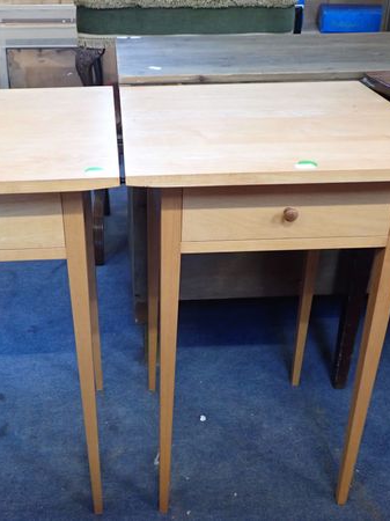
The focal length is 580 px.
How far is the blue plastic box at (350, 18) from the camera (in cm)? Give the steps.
Edge pixels: (317, 18), (383, 18)
Physical size ≈ 33.9 cm
Size in the image = 383 - 317 = 66 px
Depth = focal length · physical size / size in the image = 580 · 33.9 / 66 = 297.9 cm
